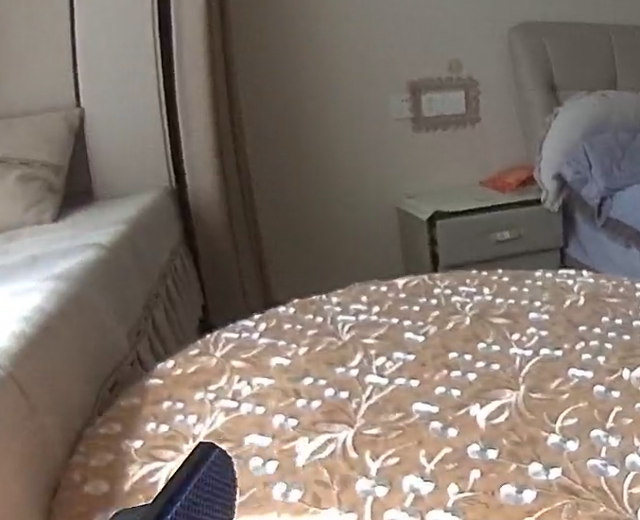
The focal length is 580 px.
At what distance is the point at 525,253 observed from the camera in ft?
5.895

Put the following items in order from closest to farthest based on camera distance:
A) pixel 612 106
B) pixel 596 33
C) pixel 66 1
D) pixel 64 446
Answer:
pixel 64 446 → pixel 66 1 → pixel 612 106 → pixel 596 33

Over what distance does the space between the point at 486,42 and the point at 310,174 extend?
821 mm

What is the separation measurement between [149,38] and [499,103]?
1298 mm

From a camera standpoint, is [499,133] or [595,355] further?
[499,133]

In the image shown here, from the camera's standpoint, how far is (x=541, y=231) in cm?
178.1

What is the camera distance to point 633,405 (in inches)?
16.62

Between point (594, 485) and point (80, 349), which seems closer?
point (594, 485)

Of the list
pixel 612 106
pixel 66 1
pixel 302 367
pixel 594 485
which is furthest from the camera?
pixel 612 106

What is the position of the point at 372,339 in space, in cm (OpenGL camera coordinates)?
(5.9, -8.9, -64.8)

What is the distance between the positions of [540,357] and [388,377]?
0.153 m

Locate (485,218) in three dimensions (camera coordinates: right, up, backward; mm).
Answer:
(511, 131, -1757)

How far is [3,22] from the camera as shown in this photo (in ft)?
4.826

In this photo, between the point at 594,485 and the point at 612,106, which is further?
the point at 612,106

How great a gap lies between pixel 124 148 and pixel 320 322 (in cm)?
108.4

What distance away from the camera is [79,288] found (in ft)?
2.249

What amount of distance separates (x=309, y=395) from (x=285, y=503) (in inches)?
6.47

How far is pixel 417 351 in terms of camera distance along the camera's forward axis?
0.605 m

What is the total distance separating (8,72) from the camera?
1510 mm

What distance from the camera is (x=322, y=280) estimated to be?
7.083 feet

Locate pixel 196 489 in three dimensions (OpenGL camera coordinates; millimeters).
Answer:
(-25, -41, -101)

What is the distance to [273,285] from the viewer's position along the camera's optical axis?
2.136 meters

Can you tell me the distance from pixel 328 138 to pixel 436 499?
177.5 cm
